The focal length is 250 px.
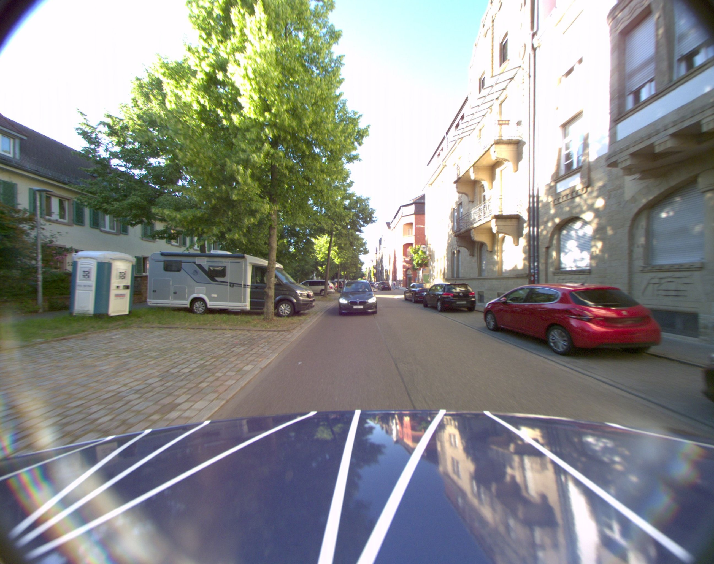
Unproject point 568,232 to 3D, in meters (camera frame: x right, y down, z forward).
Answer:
(8.06, -1.99, 9.63)

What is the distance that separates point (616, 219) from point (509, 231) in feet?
14.6

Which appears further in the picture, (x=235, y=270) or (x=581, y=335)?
(x=235, y=270)

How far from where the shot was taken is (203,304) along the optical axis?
10449 millimetres

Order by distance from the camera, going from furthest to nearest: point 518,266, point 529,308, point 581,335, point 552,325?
point 518,266, point 529,308, point 552,325, point 581,335

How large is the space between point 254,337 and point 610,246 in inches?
426

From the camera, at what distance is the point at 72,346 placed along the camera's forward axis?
5.97 m

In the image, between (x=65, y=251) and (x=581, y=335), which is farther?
(x=65, y=251)

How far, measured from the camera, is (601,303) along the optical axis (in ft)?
16.0

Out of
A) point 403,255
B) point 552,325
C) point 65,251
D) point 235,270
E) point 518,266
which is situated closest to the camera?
point 552,325

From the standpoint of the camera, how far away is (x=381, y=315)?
12.2 metres

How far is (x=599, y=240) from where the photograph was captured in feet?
26.5

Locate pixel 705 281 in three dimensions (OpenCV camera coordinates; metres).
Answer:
(7.55, -0.06, 5.46)

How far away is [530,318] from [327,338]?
5286 mm

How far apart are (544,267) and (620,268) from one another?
3.37 m

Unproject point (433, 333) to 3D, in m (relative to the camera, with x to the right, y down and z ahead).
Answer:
(2.42, 1.55, 8.10)

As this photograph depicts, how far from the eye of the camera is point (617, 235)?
7.20 meters

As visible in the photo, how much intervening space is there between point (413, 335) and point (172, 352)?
6.25m

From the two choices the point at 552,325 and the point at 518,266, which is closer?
the point at 552,325

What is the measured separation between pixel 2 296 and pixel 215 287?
670 centimetres

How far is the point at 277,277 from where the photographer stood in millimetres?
10590

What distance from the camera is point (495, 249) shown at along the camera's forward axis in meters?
13.7

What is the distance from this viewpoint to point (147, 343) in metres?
6.35
